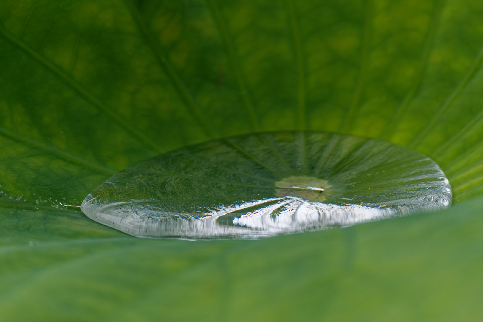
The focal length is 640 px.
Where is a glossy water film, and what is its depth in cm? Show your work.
Position in the image: (267, 187)
Edges: (84, 201), (444, 175)
Size in pixels = √((444 - 84)² + (201 - 175)²) = 361 px
True size ≈ 10.0 cm
Depth = focal length · true size / size in pixels = 640 · 10.0 / 361 = 17.7 cm
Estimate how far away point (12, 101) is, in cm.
19.8
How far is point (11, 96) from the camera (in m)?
0.20
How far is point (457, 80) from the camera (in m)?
0.20
